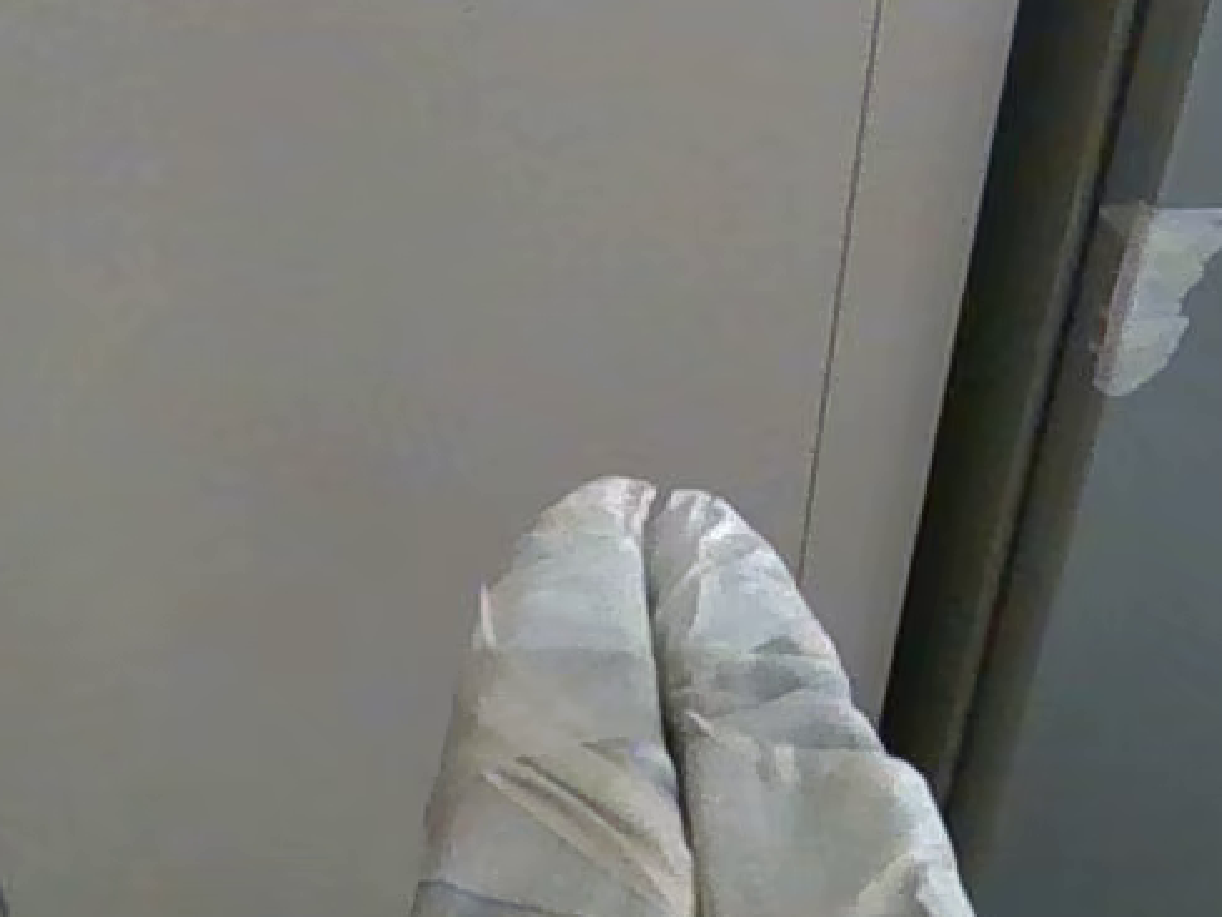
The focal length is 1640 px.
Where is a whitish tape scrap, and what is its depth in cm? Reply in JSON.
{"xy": [1170, 234], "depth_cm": 69.8}
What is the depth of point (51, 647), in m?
0.809
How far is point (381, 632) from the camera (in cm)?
85.8
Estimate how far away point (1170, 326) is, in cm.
72.7
